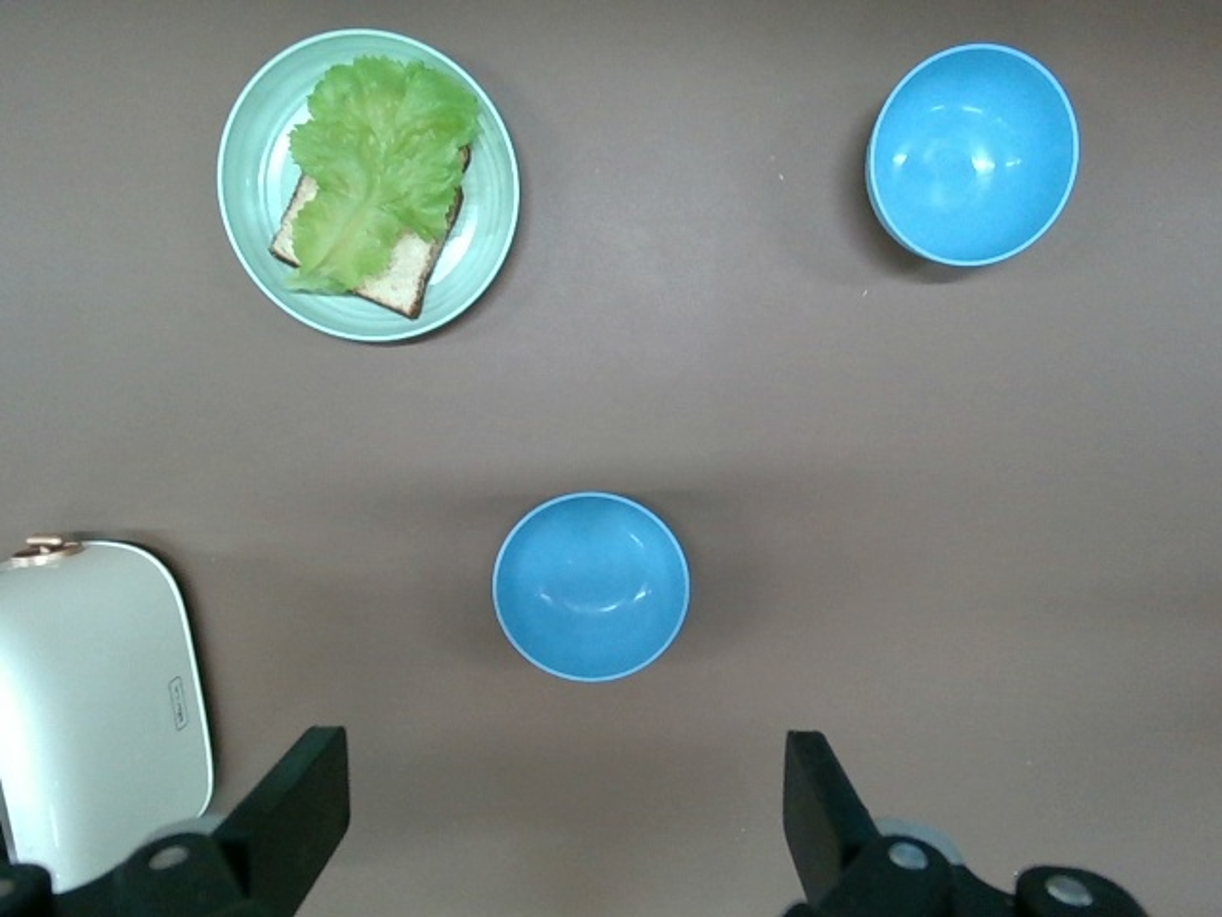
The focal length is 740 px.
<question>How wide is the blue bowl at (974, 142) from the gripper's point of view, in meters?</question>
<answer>Around 0.129 m, I'd say.</answer>
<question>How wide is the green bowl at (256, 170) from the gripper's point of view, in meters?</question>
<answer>Around 0.204 m, I'd say.</answer>
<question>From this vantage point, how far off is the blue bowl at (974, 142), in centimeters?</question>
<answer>Looks like 50.5 cm.</answer>
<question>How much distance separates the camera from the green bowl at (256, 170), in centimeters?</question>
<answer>It's 50.0 cm away.</answer>
